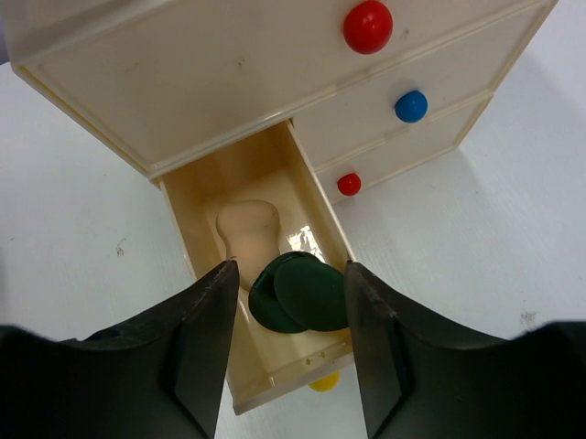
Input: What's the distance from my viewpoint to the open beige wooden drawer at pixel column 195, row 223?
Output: 20.2 cm
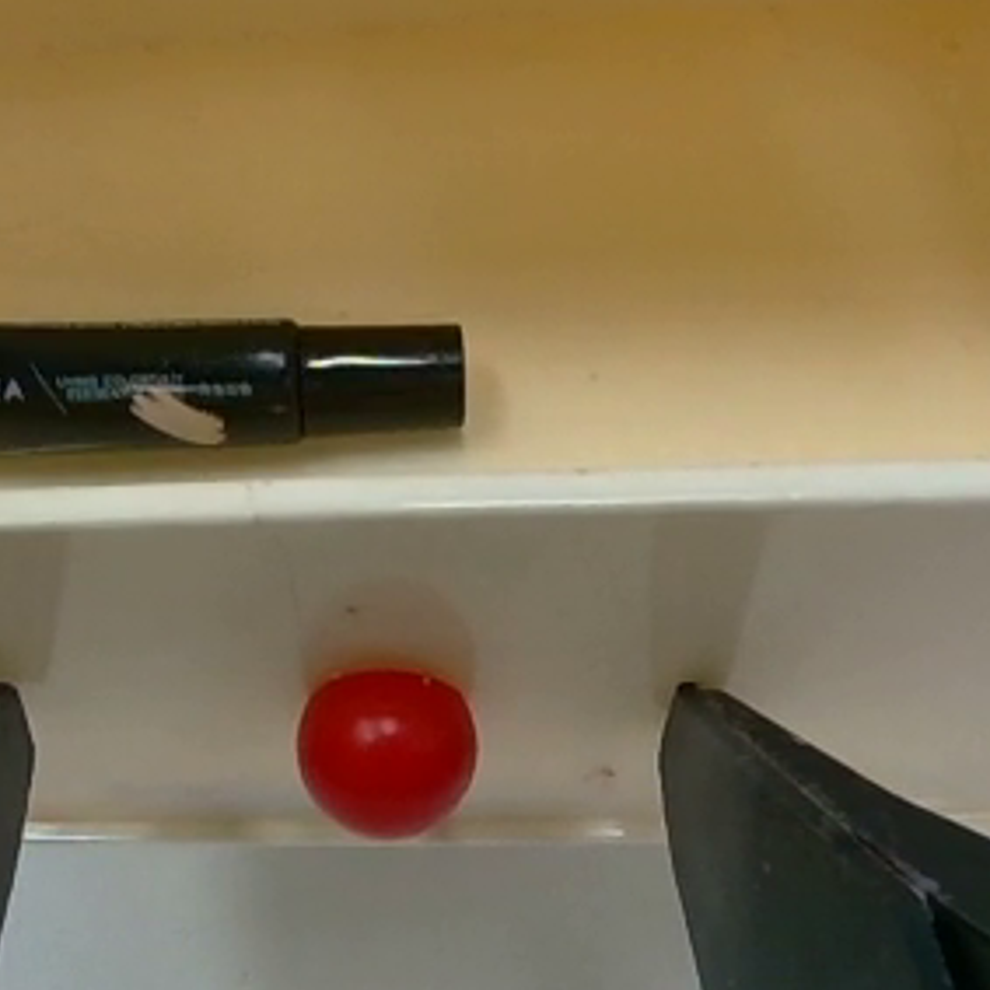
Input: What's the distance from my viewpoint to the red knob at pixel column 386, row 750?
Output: 13.8 cm
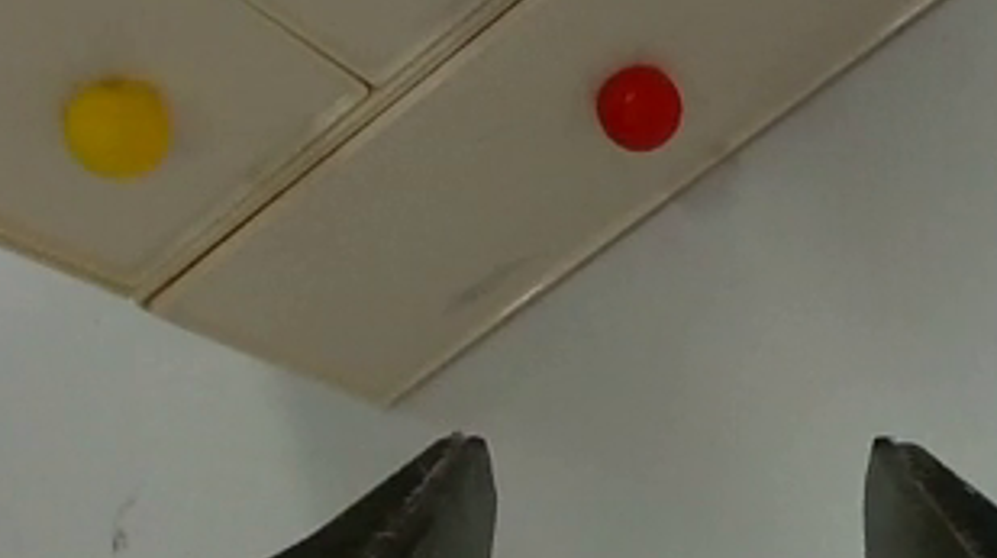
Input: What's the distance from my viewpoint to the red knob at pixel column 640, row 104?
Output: 27.4 cm
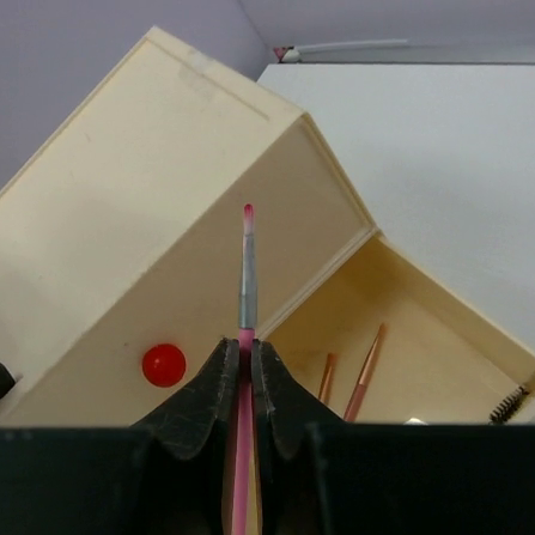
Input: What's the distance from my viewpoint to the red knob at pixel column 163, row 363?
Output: 20.2 cm
